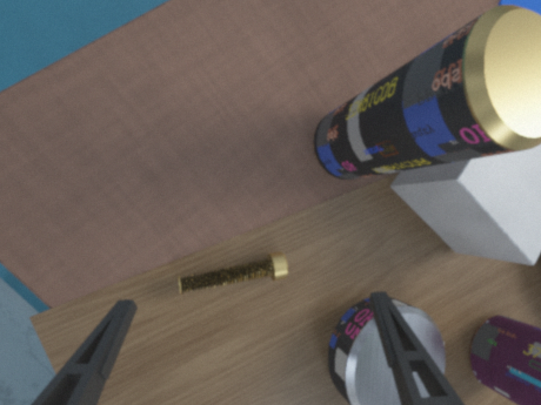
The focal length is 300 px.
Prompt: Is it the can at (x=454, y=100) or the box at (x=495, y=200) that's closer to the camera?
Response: The can

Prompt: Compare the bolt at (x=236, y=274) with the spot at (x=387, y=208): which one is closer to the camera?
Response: The bolt at (x=236, y=274)

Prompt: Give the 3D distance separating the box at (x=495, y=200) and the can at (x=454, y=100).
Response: Roughly 121 millimeters

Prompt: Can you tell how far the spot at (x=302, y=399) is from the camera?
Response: Roughly 218 millimeters

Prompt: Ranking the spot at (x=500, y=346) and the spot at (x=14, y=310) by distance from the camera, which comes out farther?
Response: The spot at (x=14, y=310)

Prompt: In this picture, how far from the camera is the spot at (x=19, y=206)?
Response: Roughly 176 millimeters

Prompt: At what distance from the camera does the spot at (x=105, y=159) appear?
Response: Roughly 188 millimeters

